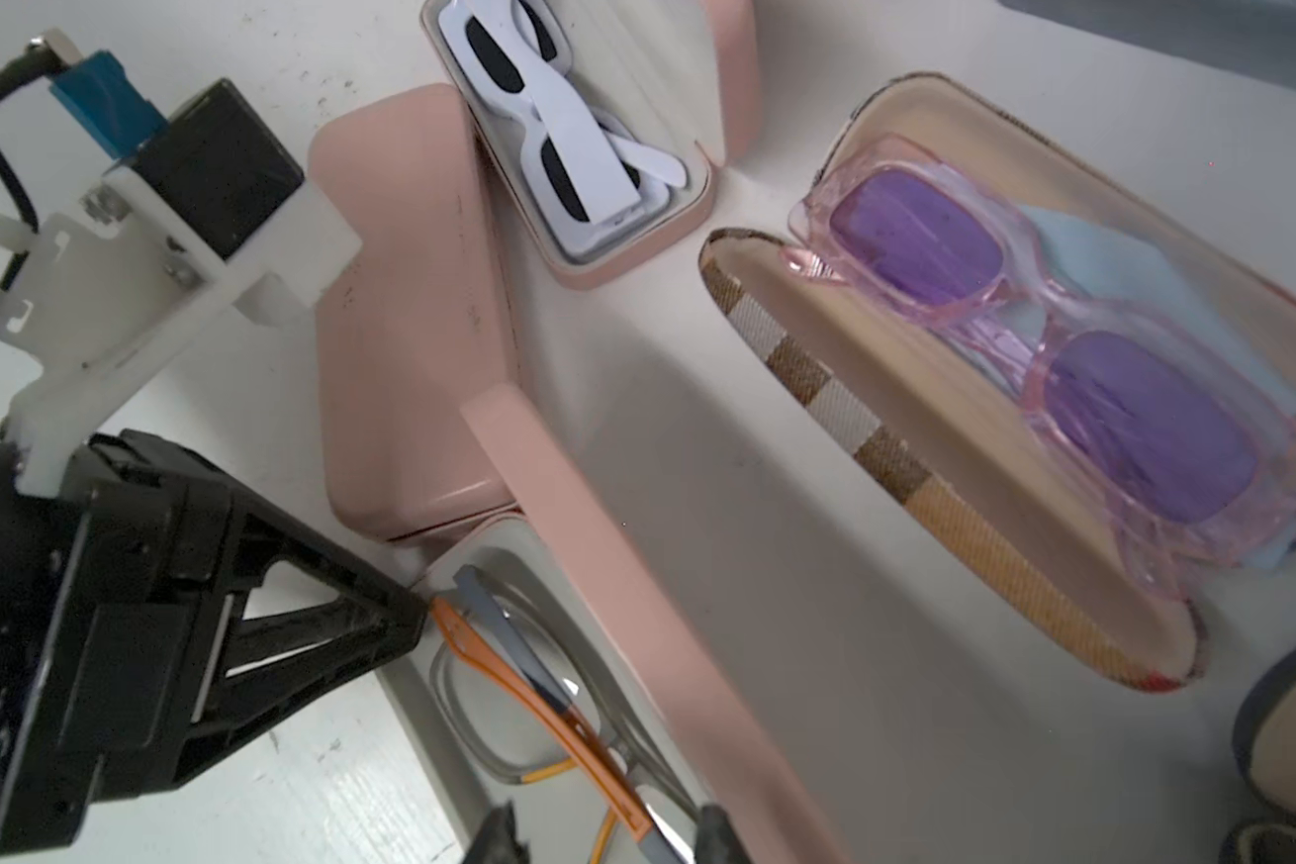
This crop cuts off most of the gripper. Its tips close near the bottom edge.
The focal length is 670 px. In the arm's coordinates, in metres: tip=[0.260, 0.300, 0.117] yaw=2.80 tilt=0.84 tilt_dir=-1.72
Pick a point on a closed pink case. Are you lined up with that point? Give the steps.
Closed pink case: pixel (403, 336)
Where the gripper would land if it went straight down: (667, 785)
Gap right in the image ≈ -0.085 m
Gap up in the image ≈ 0.133 m
Image right, in the arm's axes = (cos(yaw), sin(yaw)) = (cos(2.80), sin(2.80)) = (-0.942, 0.335)
Image up, in the arm's axes = (-sin(yaw), cos(yaw)) = (-0.335, -0.942)
Move = gap right * image right + gap up * image up = -0.085 * (-0.942, 0.335) + 0.133 * (-0.335, -0.942) = (0.036, -0.154) m
Target = tip + move = (0.260, 0.300) + (0.036, -0.154) = (0.296, 0.146) m
Distance to move = sqrt(0.036^2 + (-0.154)^2) = 0.158 m
Lined up (within 0.02 m)? 0.158 >= 0.02, so no
